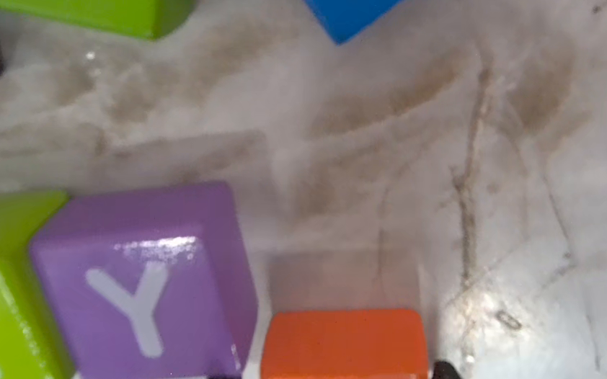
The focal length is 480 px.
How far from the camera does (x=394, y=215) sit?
8.8 centimetres

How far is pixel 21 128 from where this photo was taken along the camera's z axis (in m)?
0.089

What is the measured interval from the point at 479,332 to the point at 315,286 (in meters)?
0.033

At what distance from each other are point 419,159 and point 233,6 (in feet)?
0.127

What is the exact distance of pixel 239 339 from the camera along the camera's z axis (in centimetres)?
8.9

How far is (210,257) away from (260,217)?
0.015m

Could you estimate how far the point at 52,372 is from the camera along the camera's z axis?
0.090 metres

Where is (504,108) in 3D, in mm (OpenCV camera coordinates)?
(33, -12, 76)

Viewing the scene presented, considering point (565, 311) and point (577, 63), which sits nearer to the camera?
point (577, 63)

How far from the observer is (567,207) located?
0.083 metres

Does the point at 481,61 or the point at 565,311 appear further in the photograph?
the point at 565,311

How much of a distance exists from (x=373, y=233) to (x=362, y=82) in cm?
2.7

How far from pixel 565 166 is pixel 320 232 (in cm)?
4.4

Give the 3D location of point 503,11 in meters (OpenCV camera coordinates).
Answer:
(0.030, -0.025, 0.068)

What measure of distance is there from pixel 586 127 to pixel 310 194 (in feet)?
0.155

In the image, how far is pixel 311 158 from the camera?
0.084 m

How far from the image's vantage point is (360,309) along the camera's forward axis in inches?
3.88

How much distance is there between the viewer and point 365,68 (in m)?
0.075

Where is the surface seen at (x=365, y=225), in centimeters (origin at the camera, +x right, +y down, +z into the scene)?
(1.1, 0.6, 9.0)

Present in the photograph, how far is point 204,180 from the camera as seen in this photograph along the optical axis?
0.089 metres
